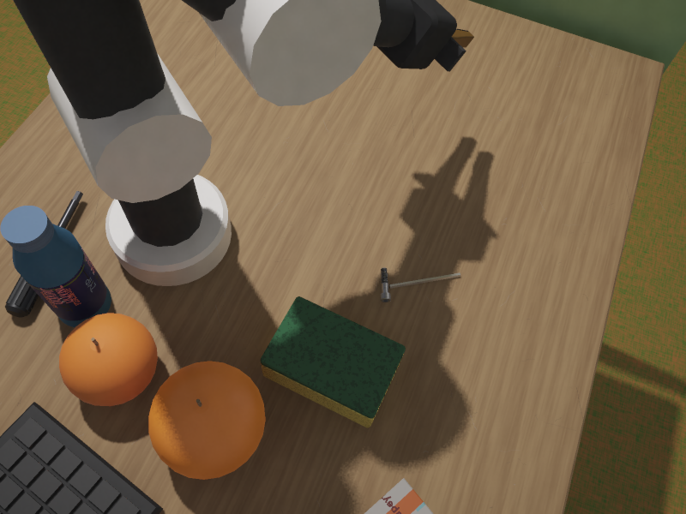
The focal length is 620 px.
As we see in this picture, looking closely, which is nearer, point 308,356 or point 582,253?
point 308,356

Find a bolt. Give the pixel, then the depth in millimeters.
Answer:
(385, 293), 536 millimeters

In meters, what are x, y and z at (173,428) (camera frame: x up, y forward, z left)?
(-0.115, 0.411, 0.113)

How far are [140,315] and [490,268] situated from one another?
0.314m

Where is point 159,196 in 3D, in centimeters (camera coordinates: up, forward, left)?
(4.3, 43.5, 12.9)

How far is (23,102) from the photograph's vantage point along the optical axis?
1.537 meters

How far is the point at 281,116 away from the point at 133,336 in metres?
0.289

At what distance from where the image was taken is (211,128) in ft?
2.048

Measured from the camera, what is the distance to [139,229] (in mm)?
498

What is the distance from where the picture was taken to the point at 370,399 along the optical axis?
0.463 metres

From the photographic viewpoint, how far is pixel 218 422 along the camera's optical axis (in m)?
0.412

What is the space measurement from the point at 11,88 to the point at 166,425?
145.4 cm

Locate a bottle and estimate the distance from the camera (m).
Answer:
(55, 265), 0.434 m

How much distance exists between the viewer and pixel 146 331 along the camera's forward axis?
470 millimetres

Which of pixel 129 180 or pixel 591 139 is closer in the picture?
pixel 129 180

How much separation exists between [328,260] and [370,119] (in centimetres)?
17.4

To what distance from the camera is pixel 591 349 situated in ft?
1.746

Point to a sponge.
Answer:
(332, 361)

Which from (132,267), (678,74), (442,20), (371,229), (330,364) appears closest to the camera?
(442,20)

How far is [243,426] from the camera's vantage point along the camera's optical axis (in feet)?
1.379
